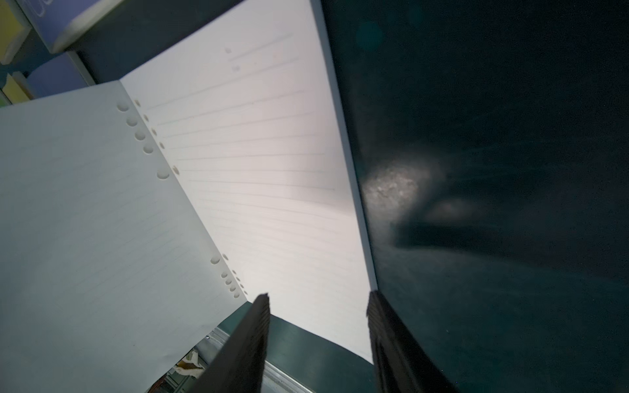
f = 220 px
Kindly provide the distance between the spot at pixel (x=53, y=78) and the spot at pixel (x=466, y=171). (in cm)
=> Straight line: 31.2 centimeters.
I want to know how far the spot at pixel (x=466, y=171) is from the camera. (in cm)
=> 7.2 centimeters from the camera.
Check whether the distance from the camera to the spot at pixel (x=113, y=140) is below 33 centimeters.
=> yes
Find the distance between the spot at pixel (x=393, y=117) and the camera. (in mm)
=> Its depth is about 75 millimeters.
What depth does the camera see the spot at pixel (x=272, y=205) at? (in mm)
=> Maybe 129 millimeters.
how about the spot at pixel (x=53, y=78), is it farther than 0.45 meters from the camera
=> no
